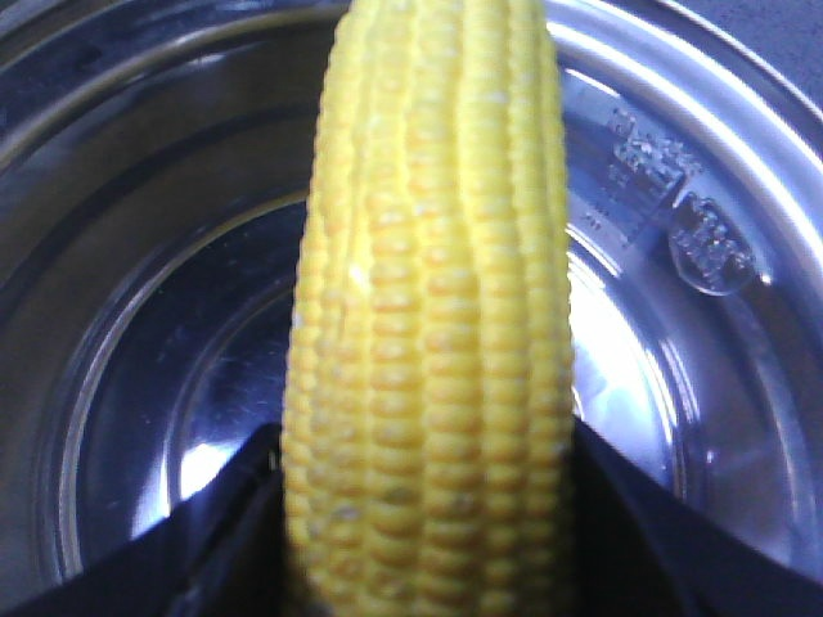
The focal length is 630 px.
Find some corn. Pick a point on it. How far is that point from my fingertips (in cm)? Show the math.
Where the fingertips would meet: pixel (423, 467), depth ≈ 11.7 cm
Corn: pixel (427, 417), depth ≈ 8.5 cm
Forward = object depth − fingertip depth = 8.5 − 11.7 = -3.2 cm
Right of the fingertips ≈ 0.0 cm
Down from the fingertips ≈ -1.5 cm
Straight-line distance = √(forward² + right² + down²) = √((-3.2)² + 0.0² + (-1.5)²) = 3.5 cm
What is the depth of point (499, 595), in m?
0.086
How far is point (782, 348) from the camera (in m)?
0.155
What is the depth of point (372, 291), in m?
0.090
